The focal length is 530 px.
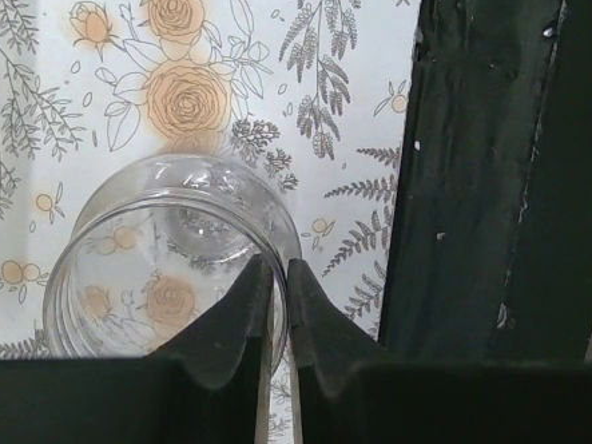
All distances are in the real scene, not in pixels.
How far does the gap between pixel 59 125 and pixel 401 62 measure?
0.552 feet

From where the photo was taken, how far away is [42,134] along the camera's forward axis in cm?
25.0

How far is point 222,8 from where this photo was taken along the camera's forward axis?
23.9 centimetres

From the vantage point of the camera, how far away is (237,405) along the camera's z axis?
0.07m

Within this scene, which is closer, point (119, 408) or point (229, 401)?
point (119, 408)

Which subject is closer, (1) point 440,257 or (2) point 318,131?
(2) point 318,131

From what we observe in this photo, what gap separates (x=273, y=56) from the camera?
24.7 cm

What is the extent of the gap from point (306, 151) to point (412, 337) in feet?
0.40

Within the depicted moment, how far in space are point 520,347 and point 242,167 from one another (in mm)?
188

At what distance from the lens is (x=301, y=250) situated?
0.27m

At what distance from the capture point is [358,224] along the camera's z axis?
27.4 cm

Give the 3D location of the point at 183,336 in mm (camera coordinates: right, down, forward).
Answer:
(-19, 19, 89)

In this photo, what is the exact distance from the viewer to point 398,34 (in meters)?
0.25

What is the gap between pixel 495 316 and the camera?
29.6cm

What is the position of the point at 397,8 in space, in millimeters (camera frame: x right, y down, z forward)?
(48, -100, 244)

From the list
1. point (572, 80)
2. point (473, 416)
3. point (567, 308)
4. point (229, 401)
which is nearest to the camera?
point (473, 416)

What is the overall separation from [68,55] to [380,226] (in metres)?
0.17

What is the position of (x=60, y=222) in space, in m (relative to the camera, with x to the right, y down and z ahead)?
(-0.120, 0.000, 0.263)

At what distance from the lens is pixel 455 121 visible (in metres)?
0.26

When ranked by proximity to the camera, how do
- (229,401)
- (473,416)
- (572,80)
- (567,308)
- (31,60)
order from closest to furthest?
(473,416) → (229,401) → (31,60) → (572,80) → (567,308)

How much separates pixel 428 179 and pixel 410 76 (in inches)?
2.08

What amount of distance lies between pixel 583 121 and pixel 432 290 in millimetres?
116
